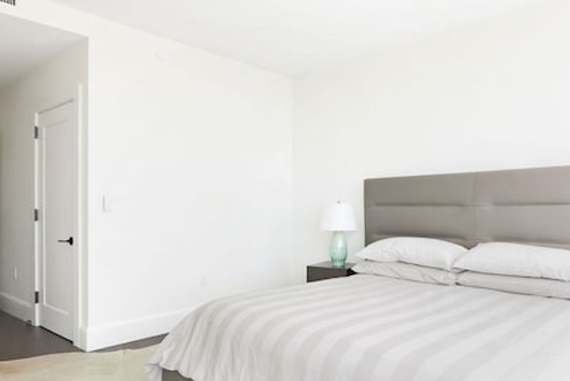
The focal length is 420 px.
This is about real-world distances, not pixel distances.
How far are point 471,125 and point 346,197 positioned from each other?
1.45 meters

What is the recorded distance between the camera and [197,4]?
10.8 ft

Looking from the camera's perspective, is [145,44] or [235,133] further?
[235,133]

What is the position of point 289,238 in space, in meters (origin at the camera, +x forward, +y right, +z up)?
(4.98, 0.05, -0.57)

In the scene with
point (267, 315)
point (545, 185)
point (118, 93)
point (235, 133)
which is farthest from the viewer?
point (235, 133)

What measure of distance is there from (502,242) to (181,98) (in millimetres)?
3038

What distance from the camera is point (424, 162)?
3740 mm

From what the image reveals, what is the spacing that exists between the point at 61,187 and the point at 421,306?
331 cm

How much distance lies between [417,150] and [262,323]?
2496mm

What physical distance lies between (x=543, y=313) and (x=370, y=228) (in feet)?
6.60

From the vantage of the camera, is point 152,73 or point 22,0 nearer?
point 22,0

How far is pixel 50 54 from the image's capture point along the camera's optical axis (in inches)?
156

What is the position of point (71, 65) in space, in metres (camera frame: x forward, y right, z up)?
(3.73, -1.81, 1.06)

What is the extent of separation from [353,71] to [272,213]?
1.77 m

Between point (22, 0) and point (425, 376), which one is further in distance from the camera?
point (22, 0)

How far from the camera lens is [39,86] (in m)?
4.26

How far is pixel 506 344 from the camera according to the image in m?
1.57

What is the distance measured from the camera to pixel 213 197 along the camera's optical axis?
4.28 metres

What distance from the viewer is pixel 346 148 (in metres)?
4.42

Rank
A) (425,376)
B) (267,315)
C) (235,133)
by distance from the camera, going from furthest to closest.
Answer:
1. (235,133)
2. (267,315)
3. (425,376)

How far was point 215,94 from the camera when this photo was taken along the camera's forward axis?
171 inches

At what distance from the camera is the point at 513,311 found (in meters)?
2.10

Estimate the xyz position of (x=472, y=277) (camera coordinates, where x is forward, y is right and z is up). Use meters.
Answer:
(2.76, 1.27, -0.58)
